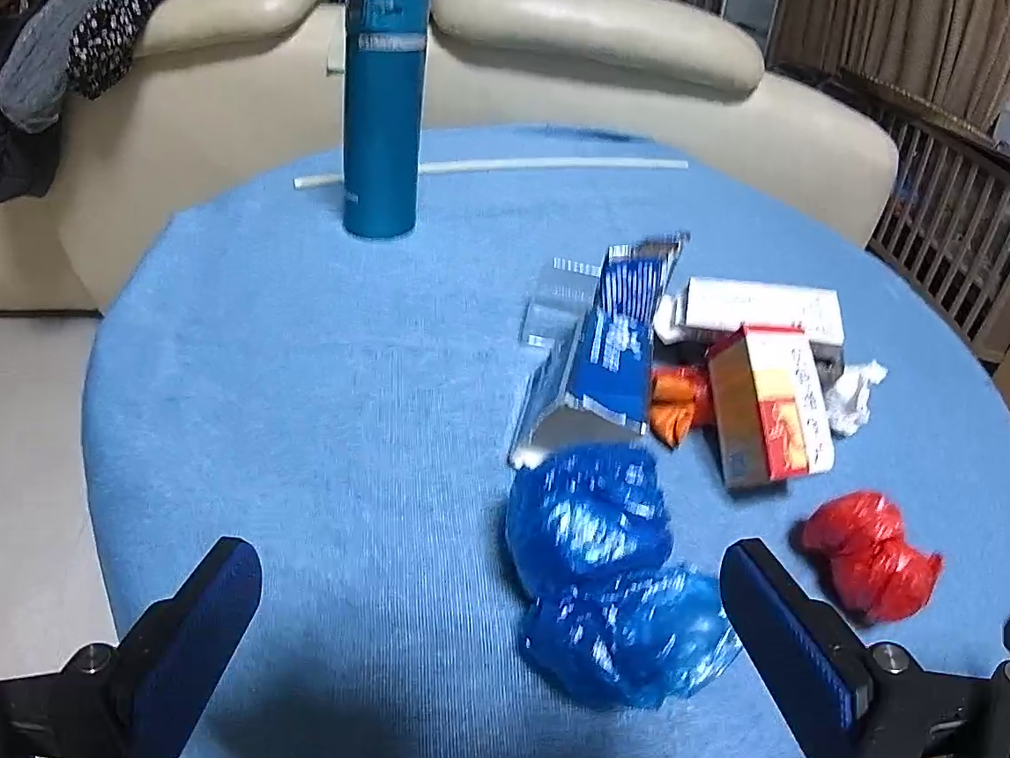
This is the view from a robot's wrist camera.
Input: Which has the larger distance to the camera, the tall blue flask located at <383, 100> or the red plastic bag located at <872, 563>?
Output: The tall blue flask.
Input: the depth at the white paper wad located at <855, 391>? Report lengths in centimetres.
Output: 29.7 centimetres.
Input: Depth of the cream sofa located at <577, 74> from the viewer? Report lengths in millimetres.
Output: 704 millimetres.
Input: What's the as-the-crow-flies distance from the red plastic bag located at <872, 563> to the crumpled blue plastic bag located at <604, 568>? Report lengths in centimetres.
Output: 14.2 centimetres.
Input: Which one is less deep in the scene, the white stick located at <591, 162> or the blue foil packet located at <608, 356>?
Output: The blue foil packet.
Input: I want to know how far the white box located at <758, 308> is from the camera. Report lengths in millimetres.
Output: 301 millimetres.
